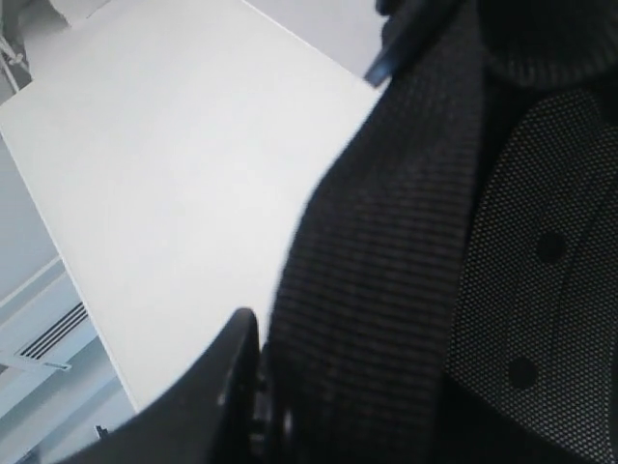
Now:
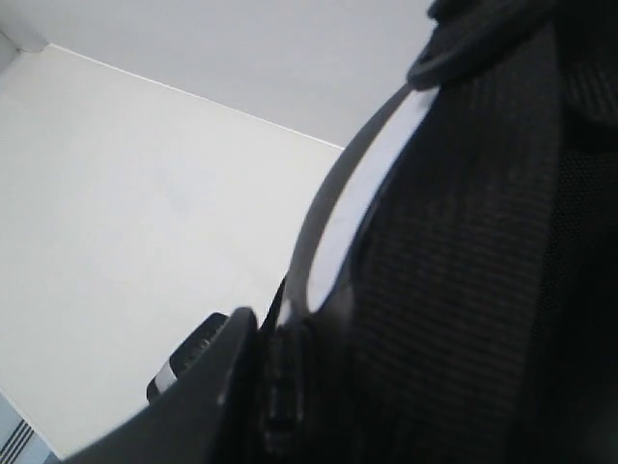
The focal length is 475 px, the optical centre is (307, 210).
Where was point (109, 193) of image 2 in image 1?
[224, 136]
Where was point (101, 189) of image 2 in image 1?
[217, 130]
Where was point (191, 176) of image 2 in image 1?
[310, 142]
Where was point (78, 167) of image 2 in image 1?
[200, 100]
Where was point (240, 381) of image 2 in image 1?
on the gripper
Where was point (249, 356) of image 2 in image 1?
on the gripper
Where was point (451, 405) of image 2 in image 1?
on the gripper
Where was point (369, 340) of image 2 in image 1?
on the gripper
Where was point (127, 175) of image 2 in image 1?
[246, 122]
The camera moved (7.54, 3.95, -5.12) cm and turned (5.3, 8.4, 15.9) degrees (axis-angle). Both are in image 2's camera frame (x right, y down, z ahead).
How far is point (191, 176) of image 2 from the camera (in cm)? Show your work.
In image 1: (310, 142)
Lens distortion: small
Corrected for the turn = (310, 142) rotated by (-5.3, -8.4, -15.9) degrees = (228, 197)
Parallax in x = 228 - 191 = 37 px
Pixels from centre = 228 - 307 = -79 px
Depth = (focal length * move right - pixels from centre * move ahead) / parallax = (475 * 7.54 - (-79) * (-5.12)) / 37 = (3581.5 - 404.48) / 37 = 3177.02 / 37 = 85.9 cm
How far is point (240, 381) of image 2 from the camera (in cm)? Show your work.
In image 1: it moves with the camera, so can't triangulate
Depth by eye ≈ 8.8 cm
